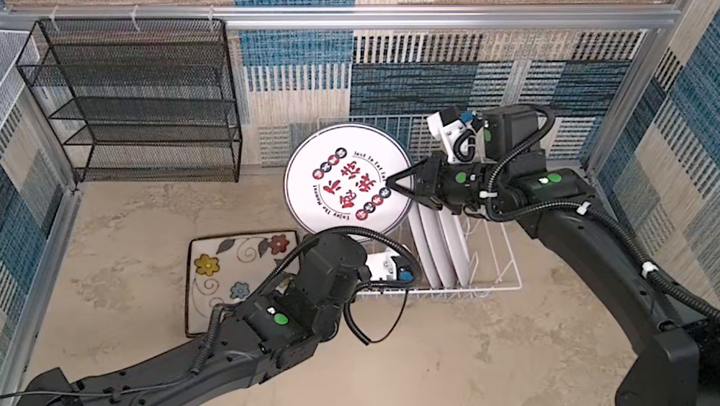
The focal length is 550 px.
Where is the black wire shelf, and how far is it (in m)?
(138, 100), 1.121 m
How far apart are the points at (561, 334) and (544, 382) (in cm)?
10.3
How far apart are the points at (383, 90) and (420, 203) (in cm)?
41.4
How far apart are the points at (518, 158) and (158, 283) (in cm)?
69.6
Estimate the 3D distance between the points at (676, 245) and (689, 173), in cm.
13.5
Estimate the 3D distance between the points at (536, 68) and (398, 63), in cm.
27.6
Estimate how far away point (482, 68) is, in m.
1.088
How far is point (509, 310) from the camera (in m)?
0.996
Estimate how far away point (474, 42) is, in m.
1.038
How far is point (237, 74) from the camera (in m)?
1.085
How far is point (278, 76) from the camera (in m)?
1.091
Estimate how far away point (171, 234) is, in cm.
113.3
